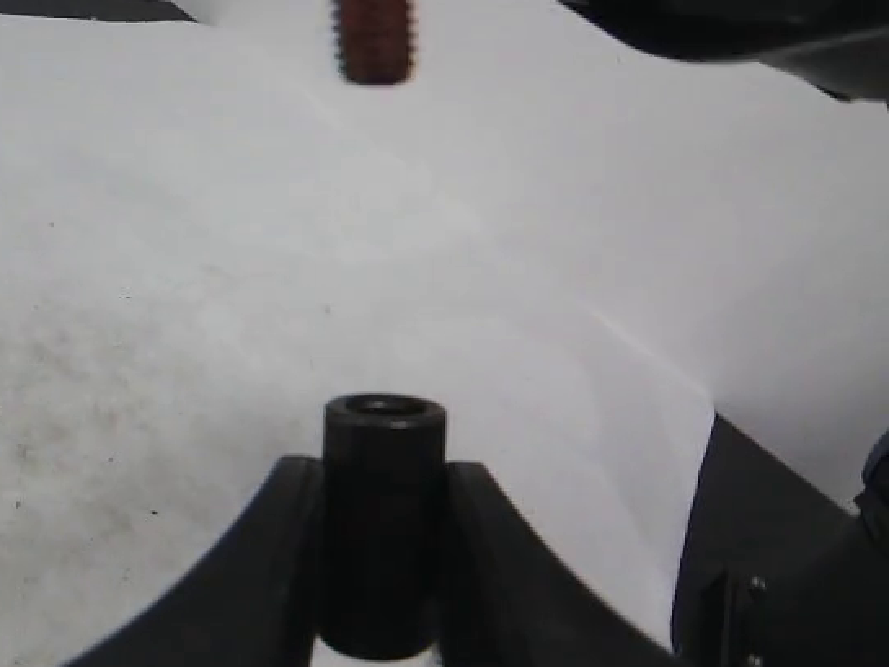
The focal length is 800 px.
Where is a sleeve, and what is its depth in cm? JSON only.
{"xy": [384, 542], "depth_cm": 10.7}
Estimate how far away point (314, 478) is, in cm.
10.8
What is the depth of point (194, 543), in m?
0.307
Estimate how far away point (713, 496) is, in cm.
56.0
